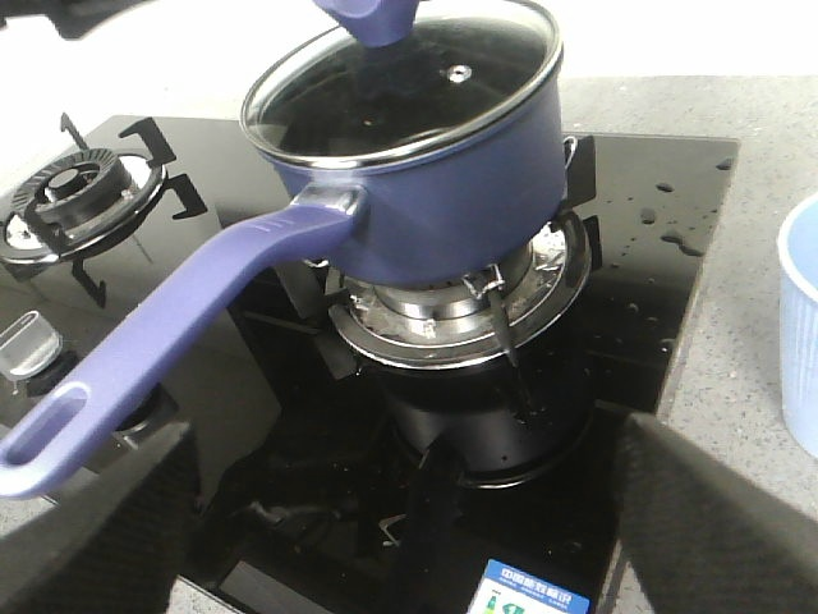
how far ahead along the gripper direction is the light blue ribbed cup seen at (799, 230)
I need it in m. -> 0.141 m
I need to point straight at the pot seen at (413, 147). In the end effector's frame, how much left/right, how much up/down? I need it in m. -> 0.002 m to the right, 0.035 m up
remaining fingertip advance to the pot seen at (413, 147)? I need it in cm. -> 17.5 cm
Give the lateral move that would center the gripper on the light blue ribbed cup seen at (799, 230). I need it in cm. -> 15.4 cm to the right
